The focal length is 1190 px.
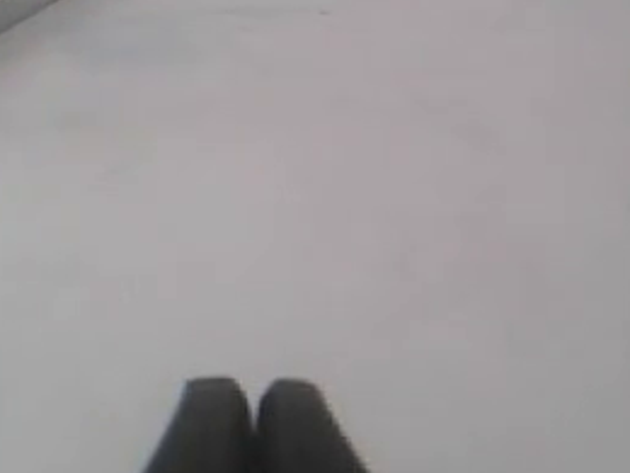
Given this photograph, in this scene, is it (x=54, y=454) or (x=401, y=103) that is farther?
(x=401, y=103)

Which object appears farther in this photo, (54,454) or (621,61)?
(621,61)

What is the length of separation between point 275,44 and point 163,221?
0.11 metres

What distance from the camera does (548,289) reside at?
36.0 centimetres

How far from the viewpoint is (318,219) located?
38.7 cm

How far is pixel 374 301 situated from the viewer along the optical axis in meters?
0.36

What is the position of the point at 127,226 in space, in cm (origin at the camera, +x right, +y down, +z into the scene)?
(-6.1, -0.3, 38.7)

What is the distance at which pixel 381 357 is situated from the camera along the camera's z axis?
1.116 ft

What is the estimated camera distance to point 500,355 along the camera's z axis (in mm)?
340

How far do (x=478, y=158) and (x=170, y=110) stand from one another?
114 mm

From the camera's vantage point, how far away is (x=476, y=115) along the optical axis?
1.404ft

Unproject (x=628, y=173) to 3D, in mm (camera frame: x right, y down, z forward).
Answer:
(102, -21, 400)

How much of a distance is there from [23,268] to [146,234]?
4.1 cm

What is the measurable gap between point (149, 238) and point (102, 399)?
0.07 metres

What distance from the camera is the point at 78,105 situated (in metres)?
0.44

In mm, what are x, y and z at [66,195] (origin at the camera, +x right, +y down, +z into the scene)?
(-84, -14, 400)

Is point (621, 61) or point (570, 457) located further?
point (621, 61)

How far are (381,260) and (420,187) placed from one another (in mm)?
38

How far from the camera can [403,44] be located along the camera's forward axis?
466mm

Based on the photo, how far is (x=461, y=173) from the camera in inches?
15.86

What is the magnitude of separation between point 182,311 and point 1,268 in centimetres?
6.3
